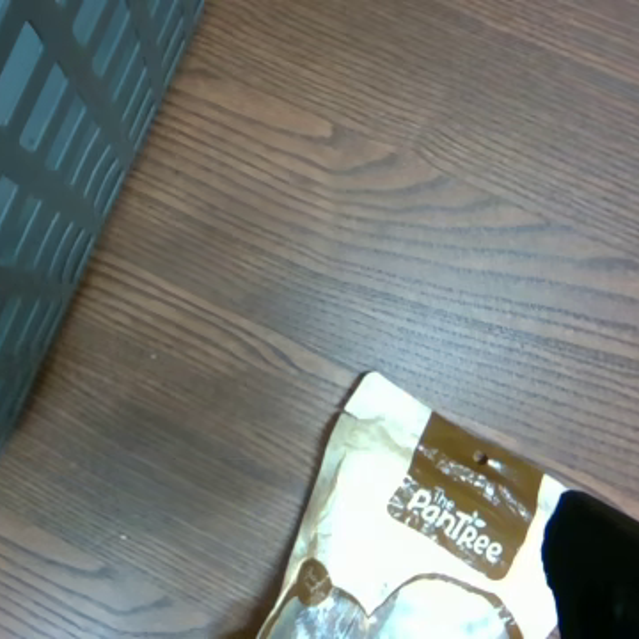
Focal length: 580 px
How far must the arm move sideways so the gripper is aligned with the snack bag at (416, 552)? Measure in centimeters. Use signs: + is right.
+9.5
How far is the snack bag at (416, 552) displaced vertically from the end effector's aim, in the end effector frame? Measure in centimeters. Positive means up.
-17.0
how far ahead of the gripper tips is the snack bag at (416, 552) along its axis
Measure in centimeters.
14.7
